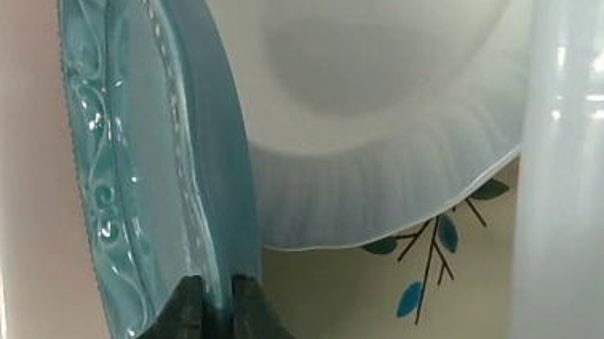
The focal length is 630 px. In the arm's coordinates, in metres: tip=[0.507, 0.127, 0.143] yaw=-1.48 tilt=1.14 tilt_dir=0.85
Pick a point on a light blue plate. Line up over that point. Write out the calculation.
Light blue plate: at (155, 119)
Where the gripper would land: (430, 252)
Offset right in the picture ≈ -0.042 m
Offset up in the picture ≈ 0.039 m
Picture right, in the arm's axes = (cos(yaw), sin(yaw)) = (cos(-1.48), sin(-1.48)) = (0.091, -0.996)
Picture up, in the arm's axes = (-sin(yaw), cos(yaw)) = (0.996, 0.091)
Move = offset right · picture right + offset up · picture up = -0.042 · (0.091, -0.996) + 0.039 · (0.996, 0.091) = (0.035, 0.045) m
Target = tip + move = (0.507, 0.127) + (0.035, 0.045) = (0.542, 0.172) m
Distance to move = √(0.035² + 0.045²) = 0.057 m
Lined up before moving (within 0.02 m)? 0.057 ≥ 0.02, so no
